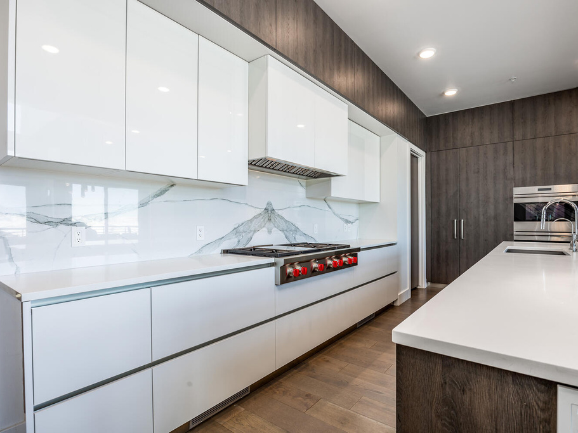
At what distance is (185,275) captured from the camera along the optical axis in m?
1.58

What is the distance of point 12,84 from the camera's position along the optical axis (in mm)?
1259

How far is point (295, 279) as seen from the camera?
2.17 m

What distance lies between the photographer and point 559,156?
4145 mm

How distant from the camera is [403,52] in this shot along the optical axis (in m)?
3.27

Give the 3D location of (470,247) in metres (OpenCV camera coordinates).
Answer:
(2.71, 0.46, 4.77)

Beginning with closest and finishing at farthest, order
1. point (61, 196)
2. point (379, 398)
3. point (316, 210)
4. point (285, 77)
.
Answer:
1. point (61, 196)
2. point (379, 398)
3. point (285, 77)
4. point (316, 210)

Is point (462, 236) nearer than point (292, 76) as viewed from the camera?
No

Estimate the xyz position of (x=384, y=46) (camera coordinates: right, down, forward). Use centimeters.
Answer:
(94, -167, 317)

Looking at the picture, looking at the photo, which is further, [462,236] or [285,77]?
[462,236]

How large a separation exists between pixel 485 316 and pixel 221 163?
1652 millimetres

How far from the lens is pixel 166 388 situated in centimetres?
150

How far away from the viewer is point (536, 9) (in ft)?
8.44

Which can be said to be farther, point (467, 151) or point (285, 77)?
point (467, 151)

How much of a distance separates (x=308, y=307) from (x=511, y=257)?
143 cm

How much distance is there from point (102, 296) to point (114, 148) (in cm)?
69

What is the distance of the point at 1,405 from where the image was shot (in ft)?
4.78

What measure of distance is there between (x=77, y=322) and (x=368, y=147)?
11.5ft

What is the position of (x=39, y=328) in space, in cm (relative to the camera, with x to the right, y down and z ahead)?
(-85, 38, 114)

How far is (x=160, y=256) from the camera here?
6.65ft

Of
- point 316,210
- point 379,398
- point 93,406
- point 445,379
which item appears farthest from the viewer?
point 316,210

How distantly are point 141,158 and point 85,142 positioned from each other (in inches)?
10.1

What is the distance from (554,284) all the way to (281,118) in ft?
5.93
